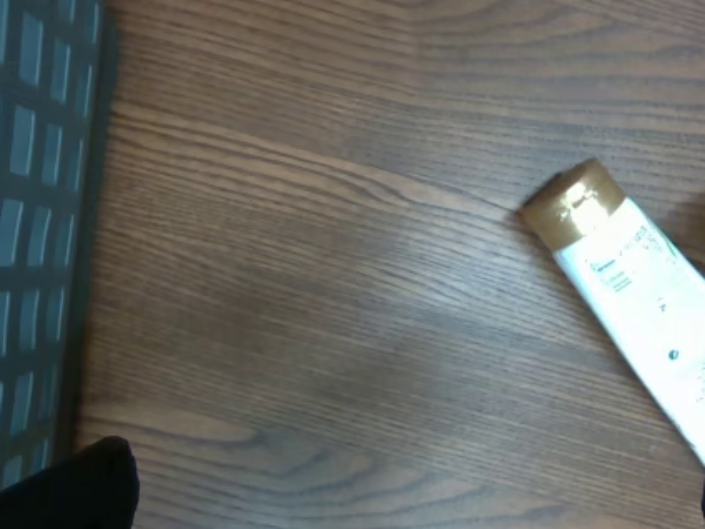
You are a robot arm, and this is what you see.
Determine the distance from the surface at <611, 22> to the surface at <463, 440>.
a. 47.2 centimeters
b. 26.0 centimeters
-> b.
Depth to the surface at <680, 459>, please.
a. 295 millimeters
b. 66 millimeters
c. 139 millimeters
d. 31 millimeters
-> a.
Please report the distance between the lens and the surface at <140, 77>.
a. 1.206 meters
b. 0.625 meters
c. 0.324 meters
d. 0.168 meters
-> c.
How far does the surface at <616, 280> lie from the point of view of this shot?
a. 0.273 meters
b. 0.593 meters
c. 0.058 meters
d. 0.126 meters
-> a.
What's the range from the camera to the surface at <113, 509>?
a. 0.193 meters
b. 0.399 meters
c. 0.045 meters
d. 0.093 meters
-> d.
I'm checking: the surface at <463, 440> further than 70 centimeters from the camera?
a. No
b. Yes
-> a.
